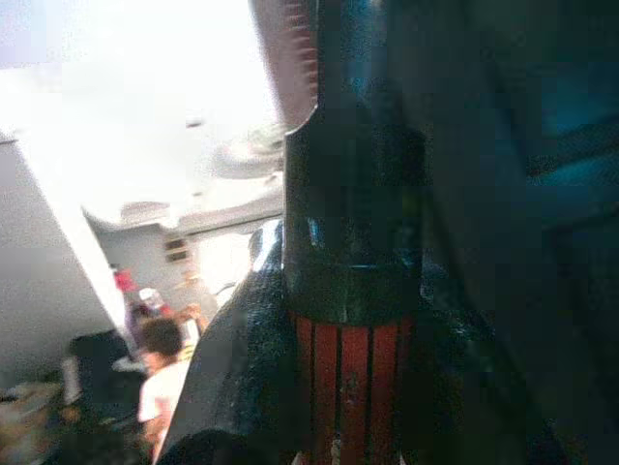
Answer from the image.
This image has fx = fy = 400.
**Let me know the depth of pixel (309, 326). [cm] Round it.**
Its depth is about 6 cm.

**distance from pixel (409, 422) to pixel (260, 393) (cm)? Round it.**
My estimate is 3 cm.

**What's the depth to pixel (260, 393) (cm)? Round it.**
About 6 cm.

**What distance separates pixel (377, 85) from the camera (cm)? Round it.**
Its depth is about 6 cm.

**Is the gap between the camera and pixel (375, 289) smaller than 4 cm?**
no

